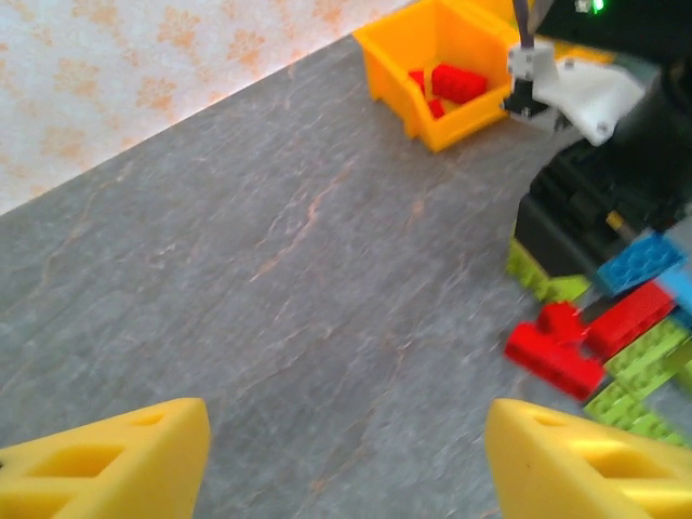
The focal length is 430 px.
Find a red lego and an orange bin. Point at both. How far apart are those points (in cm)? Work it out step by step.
Red lego: pixel (647, 305), depth ≈ 30.9 cm
Orange bin: pixel (457, 32), depth ≈ 49.3 cm
Offset in the image plane ≈ 31.1 cm
Depth offset = 49.3 − 30.9 = 18.4 cm
Total distance = √(offset in the image plane² + depth offset²) = √(31.1² + 18.4²) = 36.1 cm
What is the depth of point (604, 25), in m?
0.166
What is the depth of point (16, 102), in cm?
51.9
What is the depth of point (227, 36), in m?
0.586
